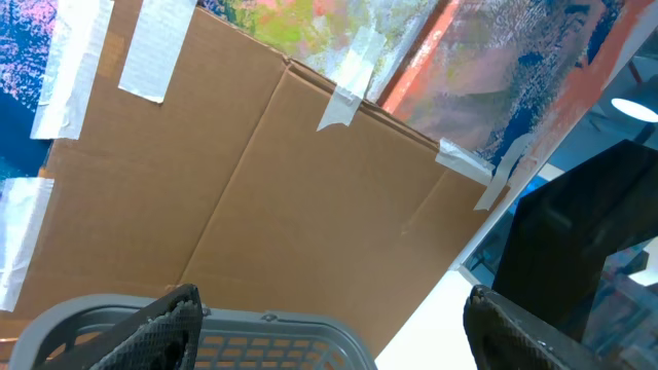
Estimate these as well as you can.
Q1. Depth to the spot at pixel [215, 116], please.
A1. 44.8cm

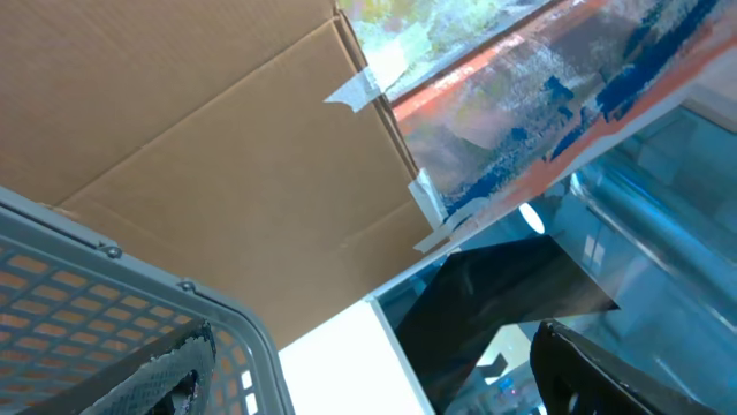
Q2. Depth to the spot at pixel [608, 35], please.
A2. 65.0cm

